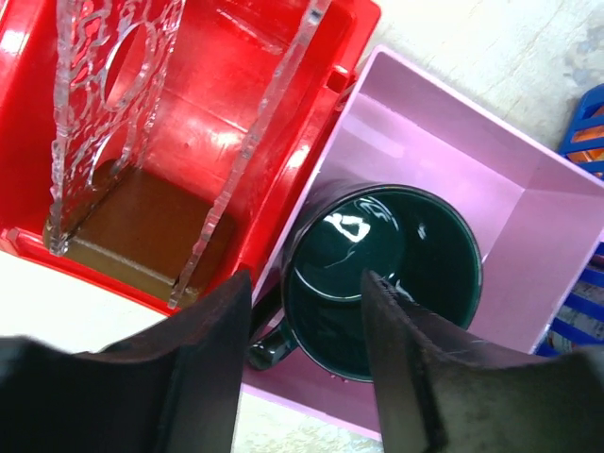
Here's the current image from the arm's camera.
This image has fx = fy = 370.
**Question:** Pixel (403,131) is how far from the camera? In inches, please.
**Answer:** 9.2

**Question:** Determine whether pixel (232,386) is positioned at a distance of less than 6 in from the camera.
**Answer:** yes

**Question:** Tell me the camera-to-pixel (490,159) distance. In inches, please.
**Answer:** 9.0

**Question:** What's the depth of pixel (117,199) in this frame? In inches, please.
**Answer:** 7.3

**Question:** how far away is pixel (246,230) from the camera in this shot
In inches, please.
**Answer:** 6.3

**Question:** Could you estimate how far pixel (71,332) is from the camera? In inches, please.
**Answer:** 9.2

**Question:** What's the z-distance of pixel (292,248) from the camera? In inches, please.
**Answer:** 6.0

